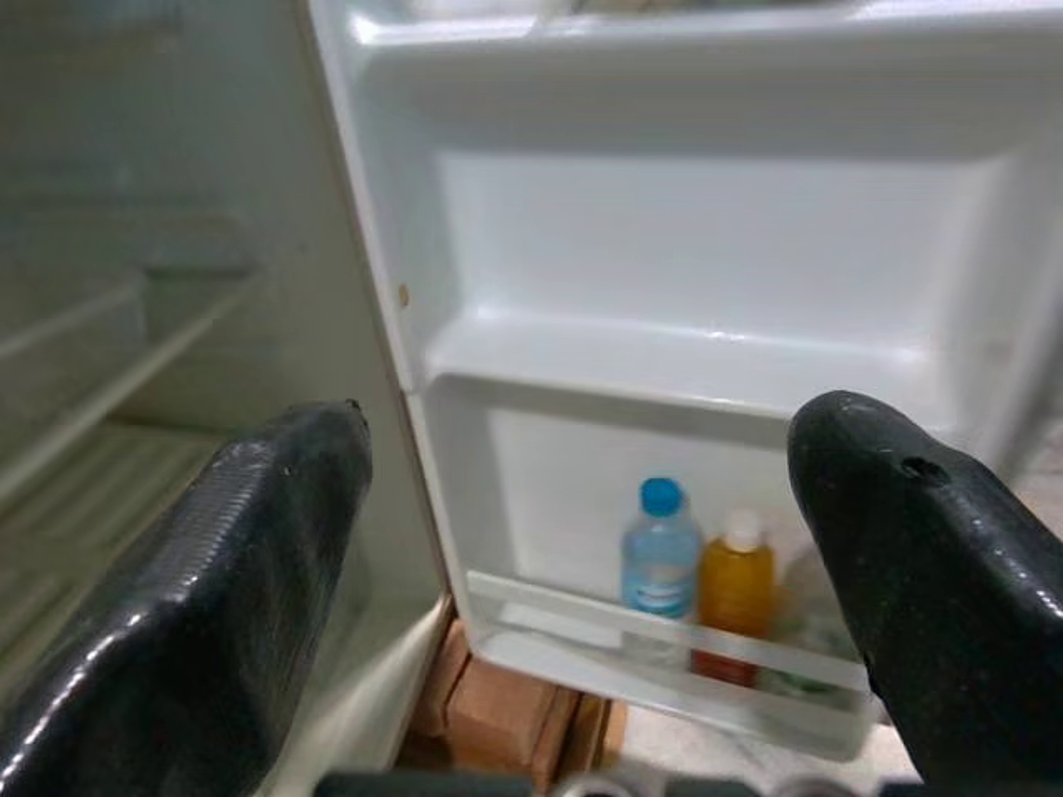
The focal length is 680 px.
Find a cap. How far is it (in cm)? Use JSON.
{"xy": [743, 532], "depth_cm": 47.5}
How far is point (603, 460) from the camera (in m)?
0.500
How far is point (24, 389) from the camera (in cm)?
35.2
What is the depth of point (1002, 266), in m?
0.324
